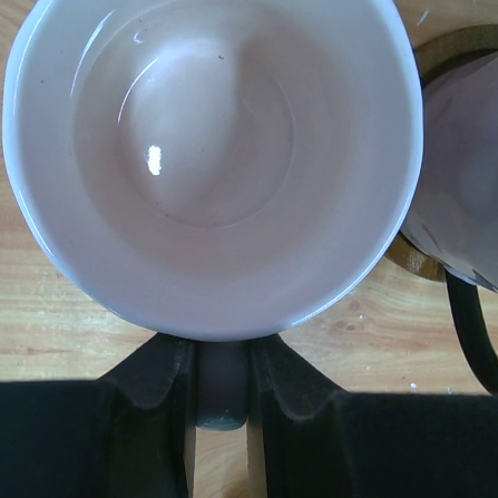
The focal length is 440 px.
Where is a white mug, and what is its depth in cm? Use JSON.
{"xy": [213, 145], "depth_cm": 14.0}
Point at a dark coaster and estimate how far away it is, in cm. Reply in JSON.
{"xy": [450, 50], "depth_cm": 17.4}
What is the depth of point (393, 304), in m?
0.212
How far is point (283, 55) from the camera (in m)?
0.121
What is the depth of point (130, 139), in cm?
13.4
